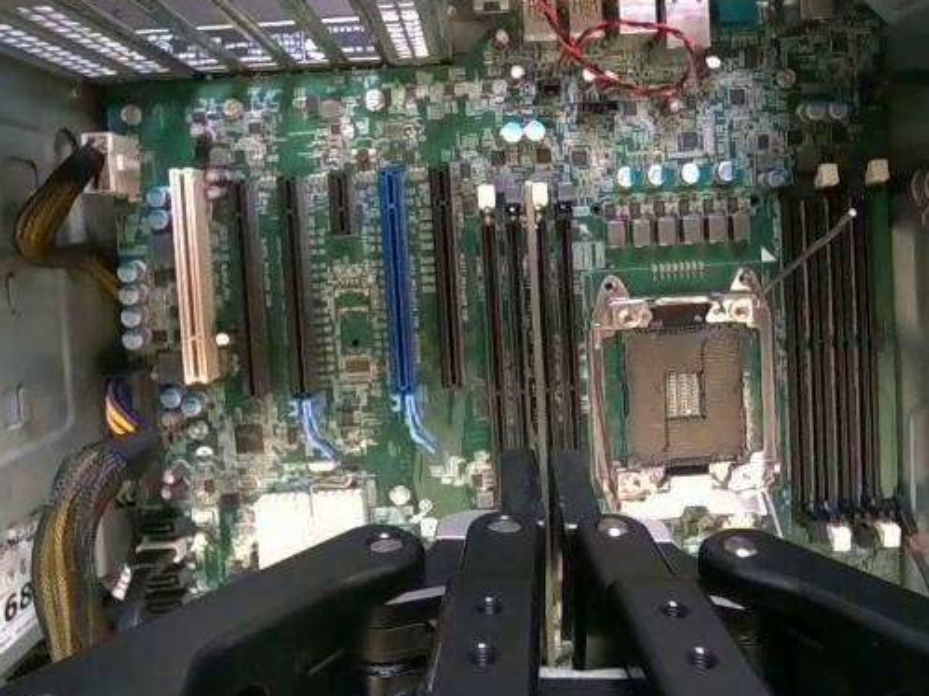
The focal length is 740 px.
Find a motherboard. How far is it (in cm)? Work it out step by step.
Location: (401, 278)
Edges: (124, 311), (887, 282)
Size in the image = √((887 - 124)² + (311 - 282)²) = 764 px
Actual size ≈ 31.8 cm
Distance from the camera = focal length × actual size / size in the image = 740 × 31.8 / 764 = 30.8 cm
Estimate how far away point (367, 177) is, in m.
0.30
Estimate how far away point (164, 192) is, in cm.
29.7
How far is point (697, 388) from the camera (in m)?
0.31
